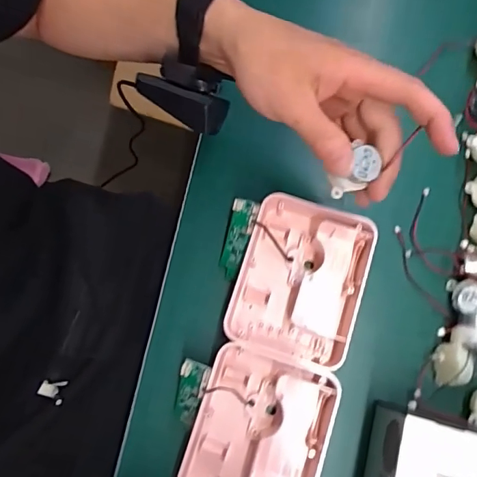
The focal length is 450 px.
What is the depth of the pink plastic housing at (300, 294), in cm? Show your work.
Edges: (324, 206), (281, 350)
True span ≈ 12.7 cm
Span in pixels = √((324 − 281)² + (350 − 206)²) = 150 px
Distance = focal length × true span ÷ span in pixels = 450 × 12.7 ÷ 150 = 38.1 cm
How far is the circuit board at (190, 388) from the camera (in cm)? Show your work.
Edges: (200, 362), (180, 420)
True span ≈ 4.9 cm
Span in pixels = √((200 − 180)² + (420 − 362)²) = 61 px
Distance = focal length × true span ÷ span in pixels = 450 × 4.9 ÷ 61 = 36.1 cm
